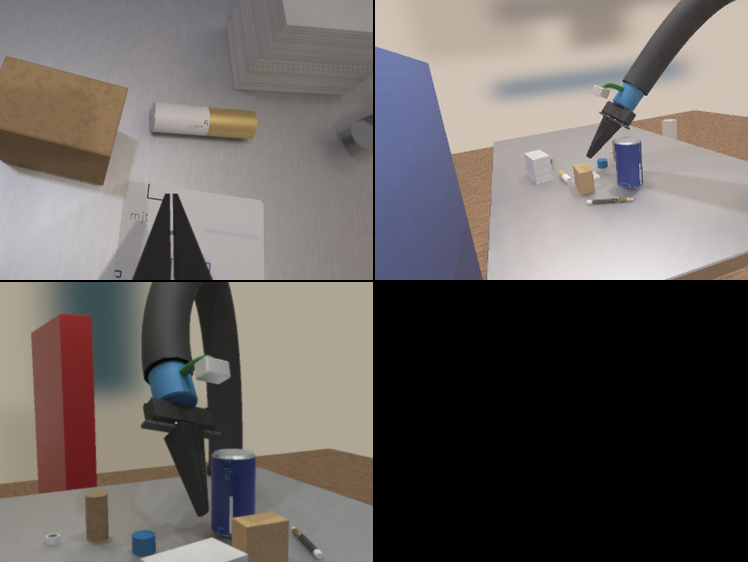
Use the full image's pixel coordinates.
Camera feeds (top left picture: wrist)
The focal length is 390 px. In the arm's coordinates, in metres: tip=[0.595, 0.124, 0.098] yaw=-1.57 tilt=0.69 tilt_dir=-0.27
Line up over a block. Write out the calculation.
Block: pixel (304, 26)
Going straight down, the gripper lands at: (148, 229)
Gap right in the picture ≈ 0.070 m
Gap up in the picture ≈ 0.096 m
Picture right, in the arm's axes = (cos(yaw), sin(yaw)) = (cos(-1.57), sin(-1.57)) = (0.001, -1.000)
Picture up, in the arm's axes = (-sin(yaw), cos(yaw)) = (1.000, 0.001)
Move = gap right × picture right + gap up × picture up = 0.070 × (0.001, -1.000) + 0.096 × (1.000, 0.001) = (0.096, -0.070) m
New position = tip + move = (0.595, 0.124) + (0.096, -0.070) = (0.691, 0.054) m
Length of the move = √(0.096² + (-0.070)²) = 0.119 m
Already lined up (within 0.02 m)? 0.119 ≥ 0.02, so no
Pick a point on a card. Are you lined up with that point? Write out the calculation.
Card: pixel (211, 223)
Going straight down, the gripper lands at: (148, 229)
Gap right in the picture ≈ 0.039 m
Gap up in the picture ≈ 0.005 m
Picture right, in the arm's axes = (cos(yaw), sin(yaw)) = (cos(-1.57), sin(-1.57)) = (0.001, -1.000)
Picture up, in the arm's axes = (-sin(yaw), cos(yaw)) = (1.000, 0.001)
Move = gap right × picture right + gap up × picture up = 0.039 × (0.001, -1.000) + 0.005 × (1.000, 0.001) = (0.005, -0.039) m
New position = tip + move = (0.595, 0.124) + (0.005, -0.039) = (0.600, 0.085) m
Length of the move = √(0.005² + (-0.039)²) = 0.039 m
Lined up (within 0.02 m)? 0.039 ≥ 0.02, so no
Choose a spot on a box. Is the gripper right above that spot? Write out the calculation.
Box: pixel (53, 120)
Going straight down, the gripper lands at: (148, 229)
Gap right in the picture ≈ -0.053 m
Gap up in the picture ≈ 0.040 m
Picture right, in the arm's axes = (cos(yaw), sin(yaw)) = (cos(-1.57), sin(-1.57)) = (0.001, -1.000)
Picture up, in the arm's axes = (-sin(yaw), cos(yaw)) = (1.000, 0.001)
Move = gap right × picture right + gap up × picture up = -0.053 × (0.001, -1.000) + 0.040 × (1.000, 0.001) = (0.040, 0.053) m
New position = tip + move = (0.595, 0.124) + (0.040, 0.053) = (0.635, 0.177) m
Length of the move = √(0.040² + 0.053²) = 0.066 m
Lined up (within 0.02 m)? 0.066 ≥ 0.02, so no
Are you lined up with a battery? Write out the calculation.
Battery: pixel (203, 121)
Going straight down, the gripper lands at: (148, 229)
Gap right in the picture ≈ 0.031 m
Gap up in the picture ≈ 0.063 m
Picture right, in the arm's axes = (cos(yaw), sin(yaw)) = (cos(-1.57), sin(-1.57)) = (0.001, -1.000)
Picture up, in the arm's axes = (-sin(yaw), cos(yaw)) = (1.000, 0.001)
Move = gap right × picture right + gap up × picture up = 0.031 × (0.001, -1.000) + 0.063 × (1.000, 0.001) = (0.063, -0.031) m
New position = tip + move = (0.595, 0.124) + (0.063, -0.031) = (0.658, 0.093) m
Length of the move = √(0.063² + (-0.031)²) = 0.070 m
Lined up (within 0.02 m)? 0.070 ≥ 0.02, so no
